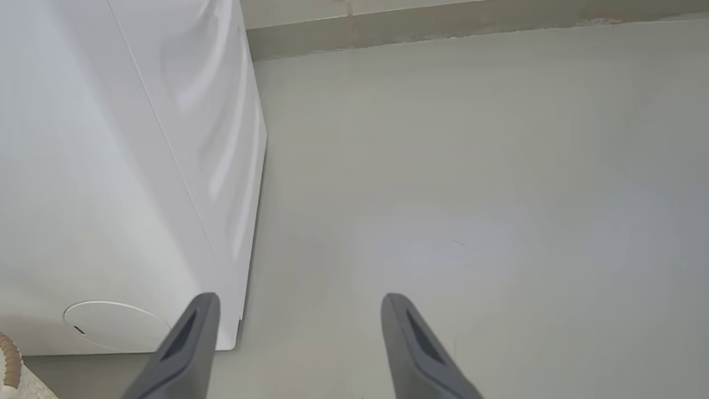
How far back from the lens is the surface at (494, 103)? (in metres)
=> 0.766 metres.
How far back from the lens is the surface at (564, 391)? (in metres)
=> 0.401 metres.
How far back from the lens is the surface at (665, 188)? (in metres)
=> 0.597 metres.
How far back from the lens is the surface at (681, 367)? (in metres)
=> 0.417 metres.
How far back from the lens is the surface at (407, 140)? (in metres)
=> 0.701 metres.
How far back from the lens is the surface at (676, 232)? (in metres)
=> 0.541 metres.
